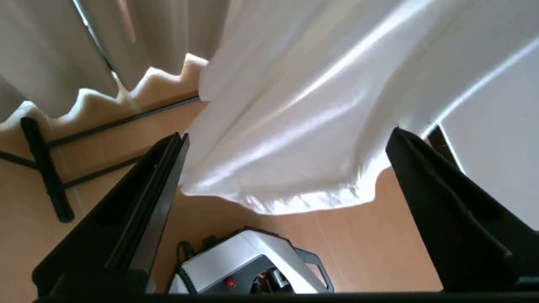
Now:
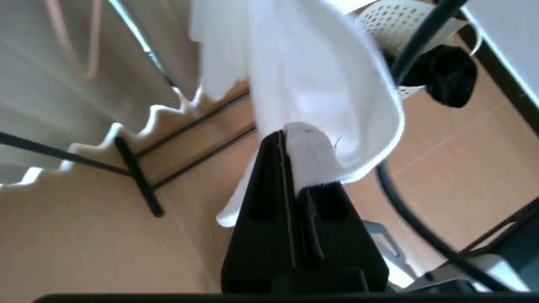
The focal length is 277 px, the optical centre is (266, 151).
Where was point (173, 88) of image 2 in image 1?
[112, 73]
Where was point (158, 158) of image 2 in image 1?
[79, 152]
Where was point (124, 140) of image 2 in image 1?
[36, 123]
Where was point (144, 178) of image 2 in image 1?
[55, 173]
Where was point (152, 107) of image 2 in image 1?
[81, 90]
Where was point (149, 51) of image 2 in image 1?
[87, 25]
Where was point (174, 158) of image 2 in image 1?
[99, 154]
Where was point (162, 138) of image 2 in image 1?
[87, 129]
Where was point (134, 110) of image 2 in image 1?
[56, 90]
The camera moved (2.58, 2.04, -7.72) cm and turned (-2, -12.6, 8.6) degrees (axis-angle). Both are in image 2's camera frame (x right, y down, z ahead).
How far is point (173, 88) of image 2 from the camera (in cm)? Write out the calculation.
In image 1: (112, 73)
Lens distortion: small
With the camera's turn undone = (112, 73) rotated by (2, 12.6, -8.6) degrees = (174, 88)
Shift in x = 174 - 173 = 1 px, too small to triangulate
Estimated depth ≈ 110.2 cm
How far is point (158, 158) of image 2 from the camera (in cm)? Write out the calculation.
In image 1: (79, 152)
Lens distortion: small
With the camera's turn undone = (79, 152) rotated by (2, 12.6, -8.6) degrees = (159, 163)
Shift in y = 163 - 158 = 5 px, too small to triangulate
Estimated depth ≈ 122.9 cm
